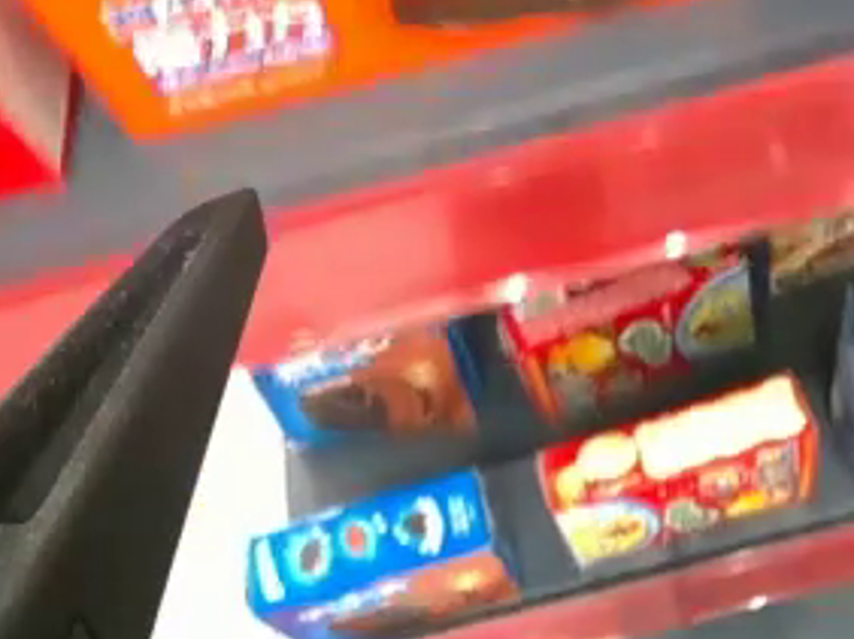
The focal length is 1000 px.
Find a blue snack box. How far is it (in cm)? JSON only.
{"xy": [377, 567], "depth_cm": 51.7}
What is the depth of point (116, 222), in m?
0.25
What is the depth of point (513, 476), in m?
0.62
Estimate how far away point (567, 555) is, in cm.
58.4
